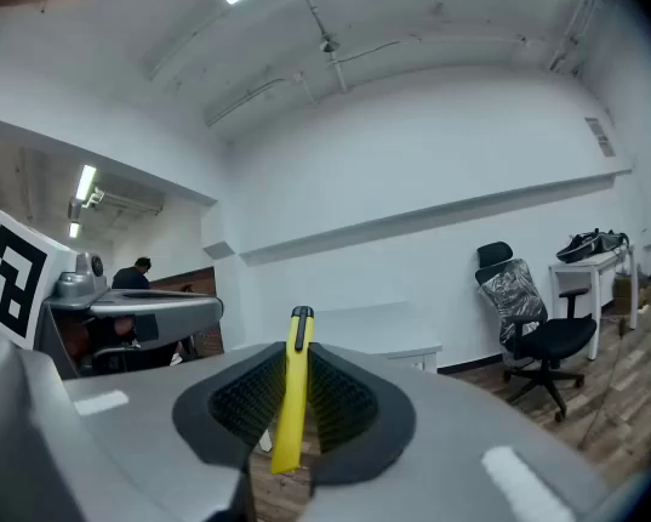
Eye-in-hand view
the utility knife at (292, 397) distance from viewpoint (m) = 0.10
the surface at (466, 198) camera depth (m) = 1.30
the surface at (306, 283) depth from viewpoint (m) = 1.84
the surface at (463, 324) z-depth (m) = 1.38
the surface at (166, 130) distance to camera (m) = 1.19
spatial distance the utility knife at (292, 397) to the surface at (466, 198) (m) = 1.79
